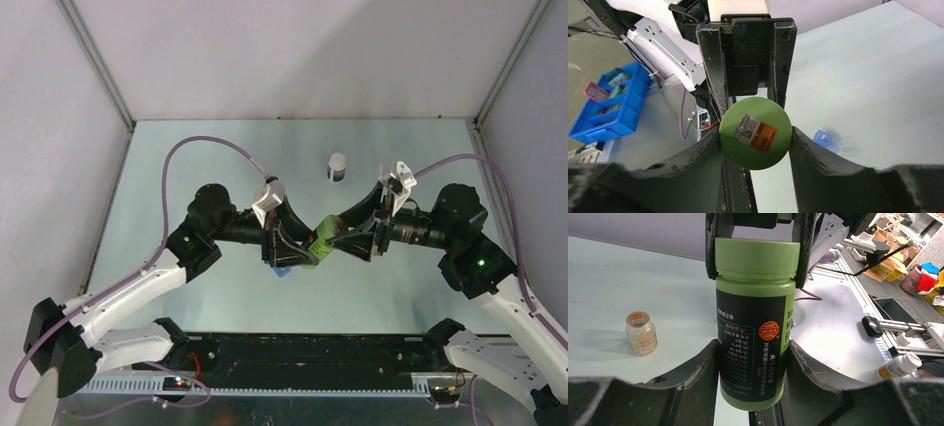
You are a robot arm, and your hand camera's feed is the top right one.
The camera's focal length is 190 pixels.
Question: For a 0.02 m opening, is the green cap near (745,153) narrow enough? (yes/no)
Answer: no

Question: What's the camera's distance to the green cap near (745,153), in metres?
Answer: 0.126 m

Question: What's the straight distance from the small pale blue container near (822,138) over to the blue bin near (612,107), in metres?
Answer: 0.803 m

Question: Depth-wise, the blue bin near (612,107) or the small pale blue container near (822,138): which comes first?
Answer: the small pale blue container

